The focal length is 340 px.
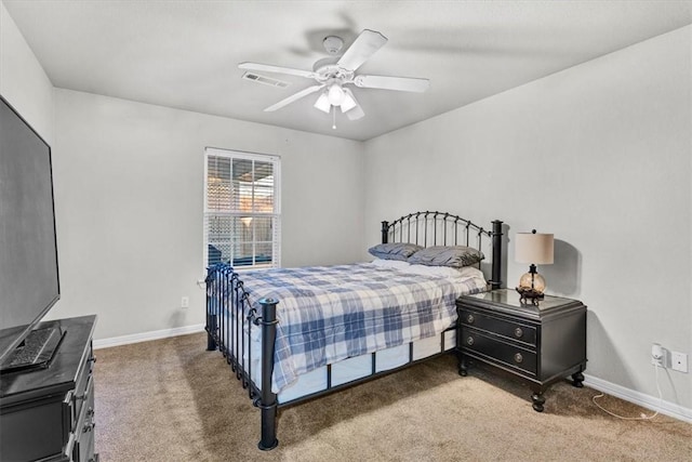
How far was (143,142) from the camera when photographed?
12.2 feet

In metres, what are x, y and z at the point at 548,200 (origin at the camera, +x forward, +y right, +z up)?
(3.01, 1.79, 0.27)

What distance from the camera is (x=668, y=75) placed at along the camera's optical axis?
235cm

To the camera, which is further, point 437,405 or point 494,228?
point 494,228

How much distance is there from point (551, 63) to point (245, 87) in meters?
2.67

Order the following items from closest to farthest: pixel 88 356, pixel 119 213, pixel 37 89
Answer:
pixel 88 356
pixel 37 89
pixel 119 213

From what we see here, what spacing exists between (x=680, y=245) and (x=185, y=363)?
13.1 feet

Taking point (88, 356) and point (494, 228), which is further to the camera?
point (494, 228)

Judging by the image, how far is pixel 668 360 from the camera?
2.34 metres

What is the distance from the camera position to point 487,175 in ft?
11.5

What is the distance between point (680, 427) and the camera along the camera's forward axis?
2182 mm

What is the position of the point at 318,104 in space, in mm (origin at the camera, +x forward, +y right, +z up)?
(2654, -215, 985)

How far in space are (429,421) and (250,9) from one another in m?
2.84

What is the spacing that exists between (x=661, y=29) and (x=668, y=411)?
102 inches

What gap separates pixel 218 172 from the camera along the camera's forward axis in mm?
4191

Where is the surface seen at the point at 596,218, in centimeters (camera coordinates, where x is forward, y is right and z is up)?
(270, 198, 10)

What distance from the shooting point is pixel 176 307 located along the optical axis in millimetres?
3900

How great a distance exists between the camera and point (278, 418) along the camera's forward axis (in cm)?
227

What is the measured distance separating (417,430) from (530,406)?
35.7 inches

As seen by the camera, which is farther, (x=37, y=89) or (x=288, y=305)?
(x=37, y=89)

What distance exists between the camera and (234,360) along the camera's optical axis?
264 cm

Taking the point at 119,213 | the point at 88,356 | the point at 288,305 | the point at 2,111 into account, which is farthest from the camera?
the point at 119,213

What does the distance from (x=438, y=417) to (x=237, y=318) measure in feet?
5.11
